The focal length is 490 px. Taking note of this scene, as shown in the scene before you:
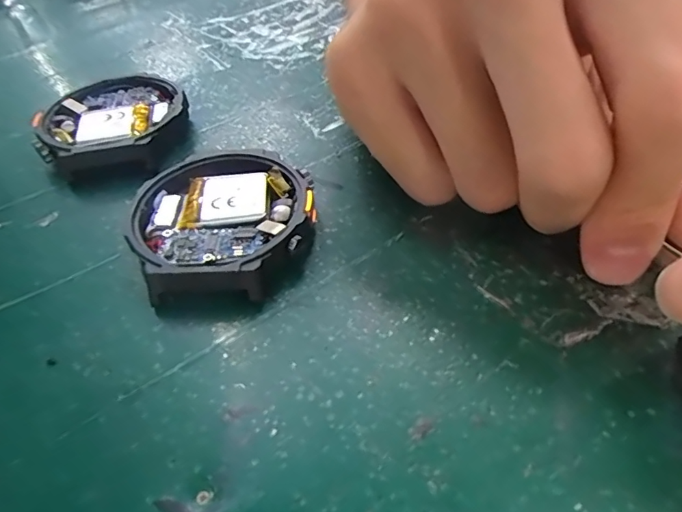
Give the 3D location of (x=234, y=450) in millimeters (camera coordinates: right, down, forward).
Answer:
(-21, 38, 98)

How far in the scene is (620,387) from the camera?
10.1 cm

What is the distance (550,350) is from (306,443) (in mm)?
57

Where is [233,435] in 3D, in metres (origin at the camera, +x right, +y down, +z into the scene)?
(-0.022, 0.036, 0.100)

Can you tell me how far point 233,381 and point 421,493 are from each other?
0.149 feet

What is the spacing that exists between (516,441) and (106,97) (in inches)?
6.96

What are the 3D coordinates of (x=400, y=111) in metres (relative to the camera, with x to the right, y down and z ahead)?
(0.015, -0.037, 0.123)

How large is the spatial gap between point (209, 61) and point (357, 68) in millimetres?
123

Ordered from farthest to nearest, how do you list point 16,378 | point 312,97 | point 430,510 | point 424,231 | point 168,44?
point 168,44
point 312,97
point 424,231
point 16,378
point 430,510

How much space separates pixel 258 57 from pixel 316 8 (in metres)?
0.06

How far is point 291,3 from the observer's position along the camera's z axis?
257mm

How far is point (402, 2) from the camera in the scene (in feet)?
0.36

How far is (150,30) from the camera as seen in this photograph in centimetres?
24.7

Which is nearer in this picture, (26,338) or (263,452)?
(263,452)

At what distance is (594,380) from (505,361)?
0.061 ft

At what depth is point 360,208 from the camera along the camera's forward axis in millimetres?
145

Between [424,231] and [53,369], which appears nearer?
[53,369]

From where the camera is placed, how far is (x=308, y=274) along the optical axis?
0.13 m

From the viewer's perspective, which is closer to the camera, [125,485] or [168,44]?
[125,485]

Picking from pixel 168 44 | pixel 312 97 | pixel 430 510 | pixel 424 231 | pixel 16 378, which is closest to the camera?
pixel 430 510

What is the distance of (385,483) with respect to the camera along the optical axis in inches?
3.64

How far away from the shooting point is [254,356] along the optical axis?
0.369ft

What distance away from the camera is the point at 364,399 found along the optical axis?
10.4 cm
